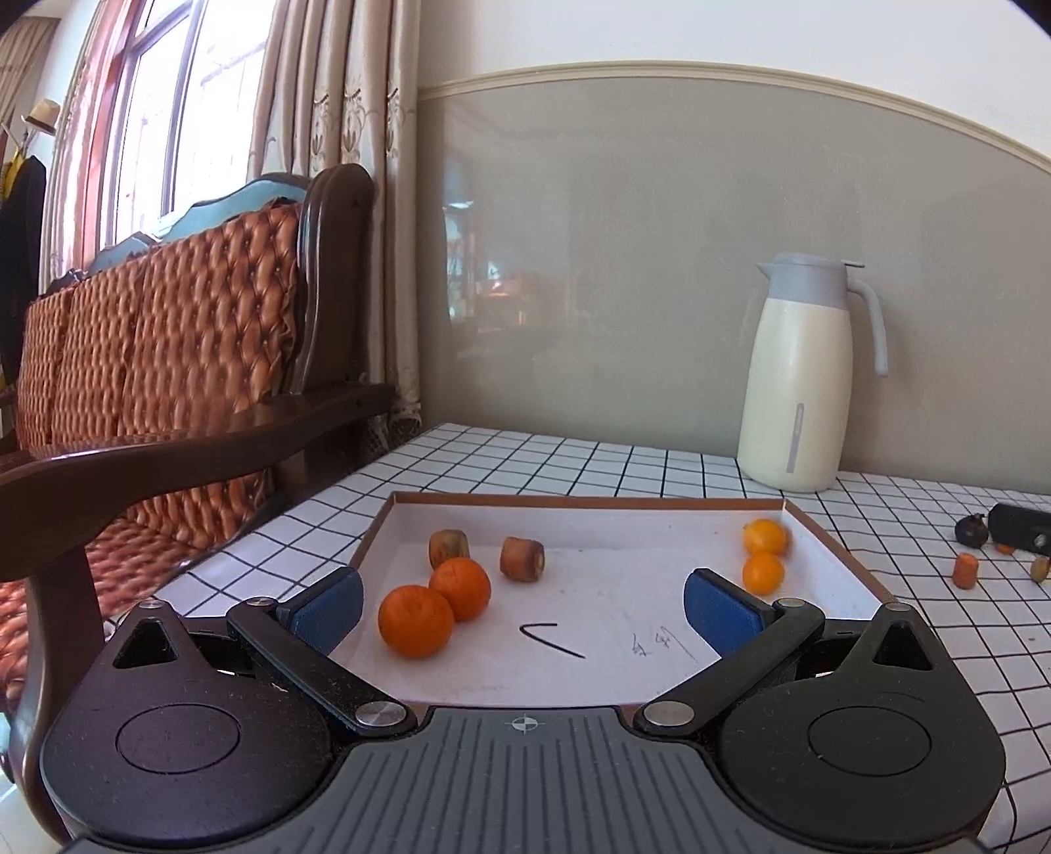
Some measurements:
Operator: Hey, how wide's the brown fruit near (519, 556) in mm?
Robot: roughly 31 mm
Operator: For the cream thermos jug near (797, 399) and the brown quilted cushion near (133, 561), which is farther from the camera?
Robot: the brown quilted cushion
